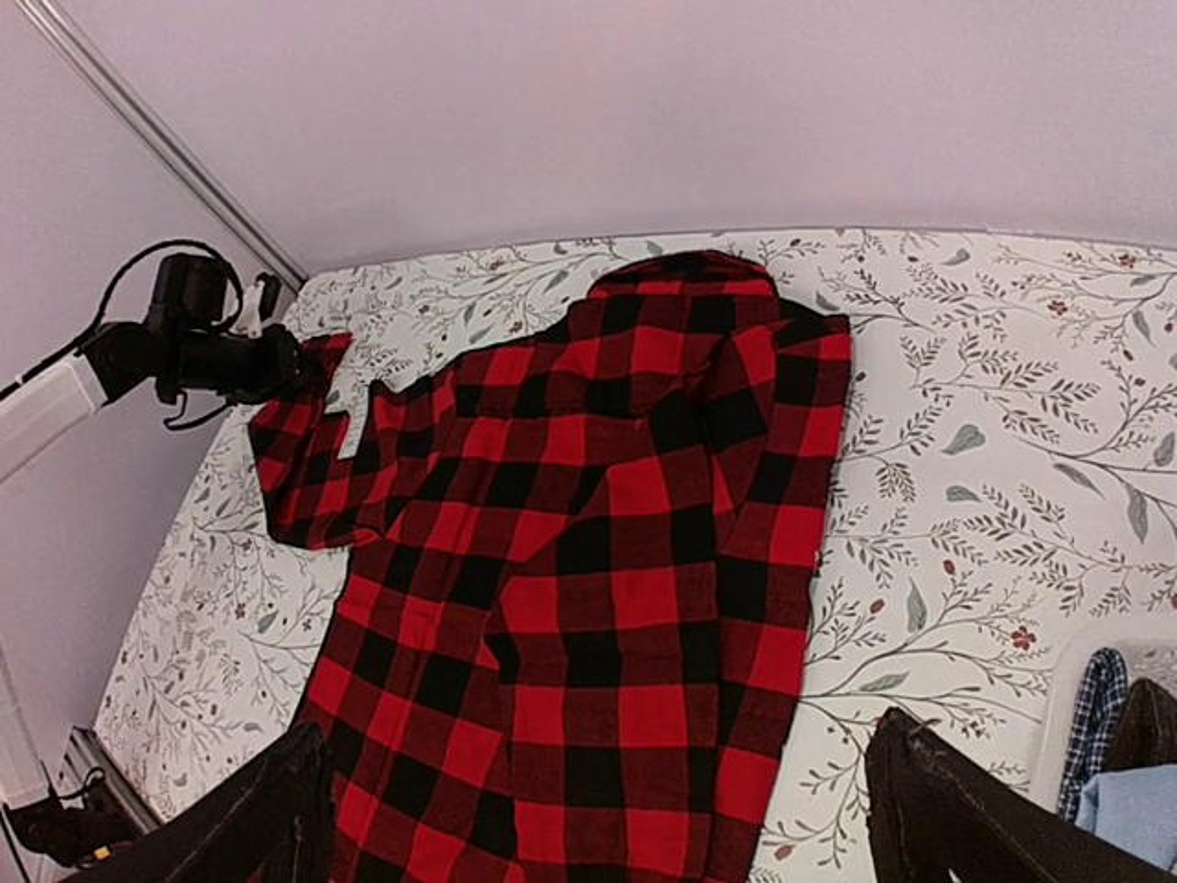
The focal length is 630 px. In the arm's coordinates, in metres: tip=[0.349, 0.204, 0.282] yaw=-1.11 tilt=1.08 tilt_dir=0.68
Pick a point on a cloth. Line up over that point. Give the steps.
Cloth: pixel (554, 690)
Where the gripper would land: (788, 782)
Gap right in the picture: about -0.137 m
Gap up in the picture: about 0.069 m
Picture right, in the arm's axes = (cos(yaw), sin(yaw)) = (cos(-1.11), sin(-1.11)) = (0.445, -0.896)
Picture up, in the arm's axes = (-sin(yaw), cos(yaw)) = (0.896, 0.445)
Move = gap right * picture right + gap up * picture up = -0.137 * (0.445, -0.896) + 0.069 * (0.896, 0.445) = (0.001, 0.153) m
New position = tip + move = (0.349, 0.204) + (0.001, 0.153) = (0.350, 0.357) m
Distance to move = sqrt(0.001^2 + 0.153^2) = 0.153 m
Lined up before the move (within 0.02 m)? 0.153 >= 0.02, so no
